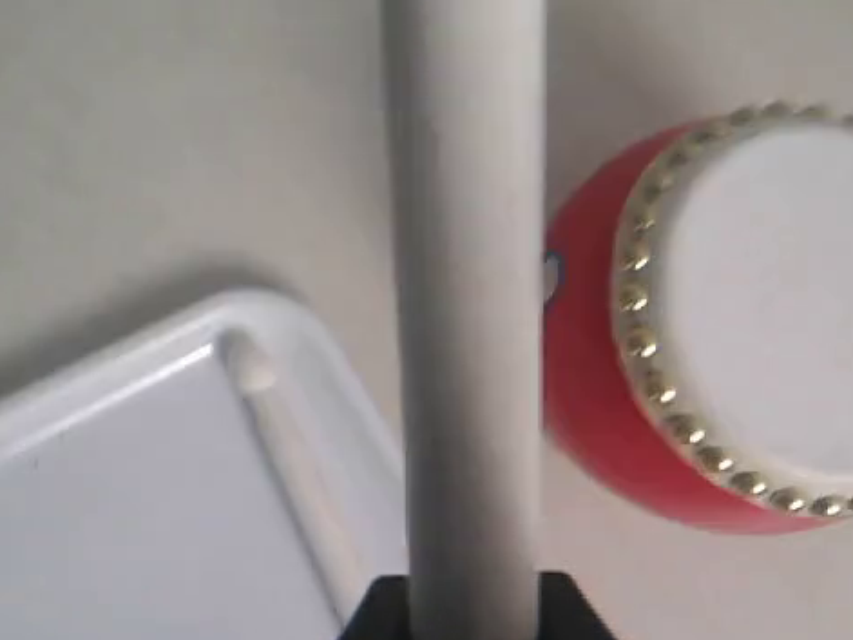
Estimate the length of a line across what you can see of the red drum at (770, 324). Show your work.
Real size ~ 12.5 cm
Edges: (770, 106), (770, 532)
Apparent size = 532 - 106 = 426 px
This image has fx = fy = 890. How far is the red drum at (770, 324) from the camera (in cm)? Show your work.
Depth = focal length * real size / apparent size = 890 * 12.5 / 426 = 26.1 cm
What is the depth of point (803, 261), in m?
0.26
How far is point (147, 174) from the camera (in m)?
0.30
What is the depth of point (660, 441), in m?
0.25
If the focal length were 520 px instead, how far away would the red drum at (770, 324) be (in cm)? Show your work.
Depth = focal length * real size / apparent size = 520 * 12.5 / 426 = 15.3 cm
